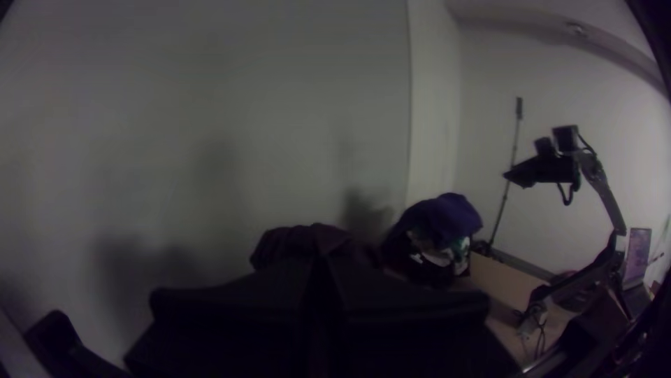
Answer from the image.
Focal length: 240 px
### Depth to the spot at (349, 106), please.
approximately 82.5 cm

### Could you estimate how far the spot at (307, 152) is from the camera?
approximately 75.2 cm

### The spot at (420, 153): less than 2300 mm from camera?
yes

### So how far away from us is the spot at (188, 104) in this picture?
approximately 47.3 cm

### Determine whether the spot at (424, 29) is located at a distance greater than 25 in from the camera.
yes

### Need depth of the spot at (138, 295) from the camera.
approximately 47.3 cm

